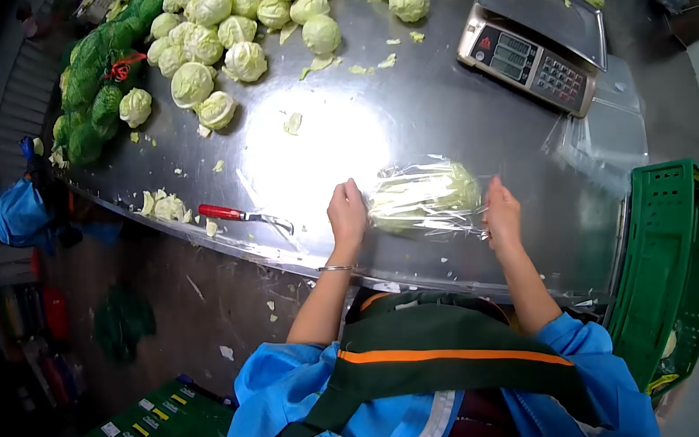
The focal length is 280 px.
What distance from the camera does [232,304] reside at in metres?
1.466

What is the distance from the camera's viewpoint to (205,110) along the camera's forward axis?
1.692 feet

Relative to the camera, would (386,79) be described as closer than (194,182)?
Yes

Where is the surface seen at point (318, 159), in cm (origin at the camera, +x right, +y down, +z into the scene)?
(-6.5, -12.1, 55.9)

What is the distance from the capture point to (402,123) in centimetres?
53.4

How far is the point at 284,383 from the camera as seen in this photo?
0.669ft

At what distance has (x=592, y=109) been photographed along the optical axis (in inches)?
17.41

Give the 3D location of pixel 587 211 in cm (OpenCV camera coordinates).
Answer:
(57.1, -0.5, 48.3)

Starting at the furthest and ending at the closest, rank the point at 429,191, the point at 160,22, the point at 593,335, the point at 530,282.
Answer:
the point at 160,22
the point at 429,191
the point at 530,282
the point at 593,335

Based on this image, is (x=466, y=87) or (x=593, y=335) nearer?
(x=593, y=335)

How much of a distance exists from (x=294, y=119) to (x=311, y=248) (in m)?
0.272

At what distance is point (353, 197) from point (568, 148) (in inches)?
19.88

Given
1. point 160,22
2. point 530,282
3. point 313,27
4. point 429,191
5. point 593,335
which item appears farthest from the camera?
point 160,22

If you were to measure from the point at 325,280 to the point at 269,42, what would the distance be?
58.7cm

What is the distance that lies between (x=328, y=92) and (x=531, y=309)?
554 millimetres

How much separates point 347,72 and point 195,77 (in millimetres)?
361

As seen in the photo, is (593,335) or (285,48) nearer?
(593,335)

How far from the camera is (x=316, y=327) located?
0.364m

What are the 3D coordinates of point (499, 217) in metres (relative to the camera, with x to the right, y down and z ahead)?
(0.219, 0.002, 0.361)

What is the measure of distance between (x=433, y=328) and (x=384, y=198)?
0.240m

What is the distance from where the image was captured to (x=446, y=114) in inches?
20.35

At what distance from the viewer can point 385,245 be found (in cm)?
52.9

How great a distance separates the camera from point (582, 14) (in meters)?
0.347
